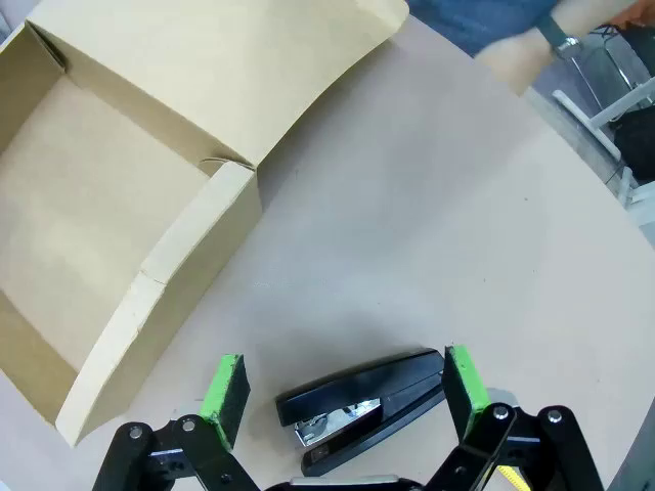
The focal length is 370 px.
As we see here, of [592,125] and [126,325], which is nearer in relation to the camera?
[126,325]

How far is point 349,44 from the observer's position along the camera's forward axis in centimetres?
21.9

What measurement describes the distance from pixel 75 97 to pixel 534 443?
39.2 centimetres

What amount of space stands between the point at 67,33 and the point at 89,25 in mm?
19

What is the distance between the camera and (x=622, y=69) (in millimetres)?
1327

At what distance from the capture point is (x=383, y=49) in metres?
0.300

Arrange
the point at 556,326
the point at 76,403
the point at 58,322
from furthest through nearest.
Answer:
the point at 556,326, the point at 58,322, the point at 76,403

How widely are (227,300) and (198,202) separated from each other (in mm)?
98

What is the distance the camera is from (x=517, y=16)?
31.3 cm

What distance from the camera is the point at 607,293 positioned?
11.49 inches

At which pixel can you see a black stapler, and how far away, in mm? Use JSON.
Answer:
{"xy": [360, 406], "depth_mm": 225}

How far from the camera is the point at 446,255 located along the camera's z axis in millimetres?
276

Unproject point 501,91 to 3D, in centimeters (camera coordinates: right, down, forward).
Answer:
(17.1, -15.9, 31.0)

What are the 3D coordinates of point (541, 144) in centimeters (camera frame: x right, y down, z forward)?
(20.8, -10.5, 30.6)

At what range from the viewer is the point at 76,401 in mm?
150

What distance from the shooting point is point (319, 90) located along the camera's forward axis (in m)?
0.197

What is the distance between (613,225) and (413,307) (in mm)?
249

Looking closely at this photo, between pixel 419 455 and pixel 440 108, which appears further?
pixel 440 108
